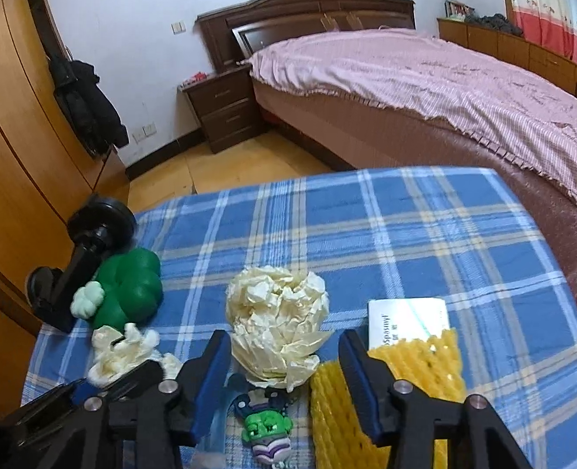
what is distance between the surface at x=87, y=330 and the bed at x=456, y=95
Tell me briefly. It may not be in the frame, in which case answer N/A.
Somewhere around 35.4 inches.
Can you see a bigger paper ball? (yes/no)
yes
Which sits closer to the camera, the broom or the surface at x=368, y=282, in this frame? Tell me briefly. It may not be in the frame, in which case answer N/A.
N/A
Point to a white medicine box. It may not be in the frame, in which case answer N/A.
x=407, y=318
